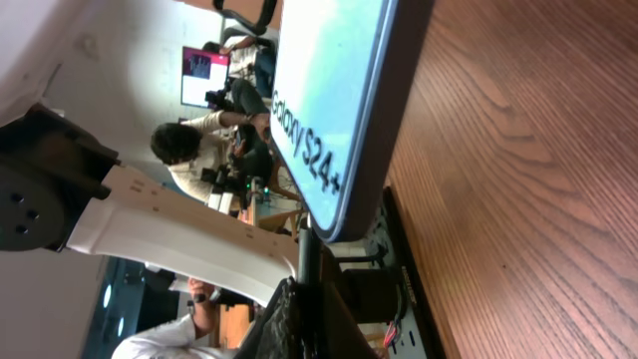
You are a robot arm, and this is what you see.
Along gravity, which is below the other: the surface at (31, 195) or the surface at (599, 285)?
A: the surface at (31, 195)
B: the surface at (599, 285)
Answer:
B: the surface at (599, 285)
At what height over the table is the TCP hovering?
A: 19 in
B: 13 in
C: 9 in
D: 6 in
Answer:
C: 9 in
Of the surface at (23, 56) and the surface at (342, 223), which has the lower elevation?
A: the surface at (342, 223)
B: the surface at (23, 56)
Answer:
A: the surface at (342, 223)
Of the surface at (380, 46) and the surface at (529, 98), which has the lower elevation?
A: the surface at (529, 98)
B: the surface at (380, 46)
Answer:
A: the surface at (529, 98)
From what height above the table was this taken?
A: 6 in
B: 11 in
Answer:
B: 11 in
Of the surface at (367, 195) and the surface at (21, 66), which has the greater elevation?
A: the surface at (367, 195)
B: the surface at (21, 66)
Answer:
B: the surface at (21, 66)
